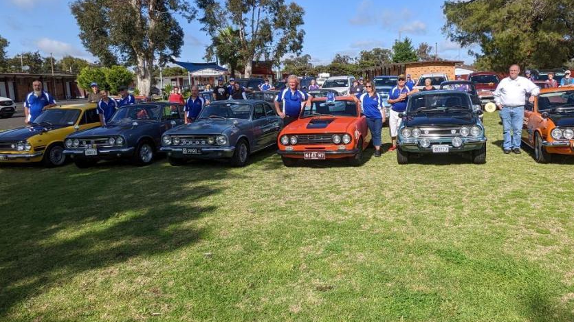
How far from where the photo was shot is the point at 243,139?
8.81m

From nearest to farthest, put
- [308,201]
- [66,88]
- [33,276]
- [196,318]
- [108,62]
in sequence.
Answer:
[196,318], [33,276], [308,201], [108,62], [66,88]

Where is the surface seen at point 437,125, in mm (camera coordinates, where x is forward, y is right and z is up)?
(7361, 2816, 666)

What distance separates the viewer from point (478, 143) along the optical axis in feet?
23.6

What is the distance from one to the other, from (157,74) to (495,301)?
270 feet

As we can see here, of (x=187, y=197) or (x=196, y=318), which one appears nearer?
(x=196, y=318)

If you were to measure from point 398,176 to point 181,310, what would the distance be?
4772 mm

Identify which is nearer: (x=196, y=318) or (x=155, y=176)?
(x=196, y=318)

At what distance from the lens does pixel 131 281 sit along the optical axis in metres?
3.89

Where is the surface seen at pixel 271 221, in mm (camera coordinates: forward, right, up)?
(5206, -169, -744)

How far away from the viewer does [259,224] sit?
5.14m

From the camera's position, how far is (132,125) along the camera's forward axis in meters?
9.42

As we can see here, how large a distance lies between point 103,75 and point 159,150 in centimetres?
3859

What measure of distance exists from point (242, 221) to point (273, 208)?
1.99 ft

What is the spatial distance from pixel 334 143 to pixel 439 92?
9.12 ft

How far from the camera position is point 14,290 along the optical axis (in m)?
3.89

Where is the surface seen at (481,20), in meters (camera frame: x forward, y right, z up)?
(24.60, 12.48, 9.03)

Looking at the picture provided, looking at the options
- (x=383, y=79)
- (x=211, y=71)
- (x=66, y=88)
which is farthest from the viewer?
(x=66, y=88)

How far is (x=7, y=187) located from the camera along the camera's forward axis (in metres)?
7.94

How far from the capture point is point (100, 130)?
922 centimetres

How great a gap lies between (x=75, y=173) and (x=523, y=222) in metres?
8.30

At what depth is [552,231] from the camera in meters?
4.19

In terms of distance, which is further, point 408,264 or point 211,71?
point 211,71
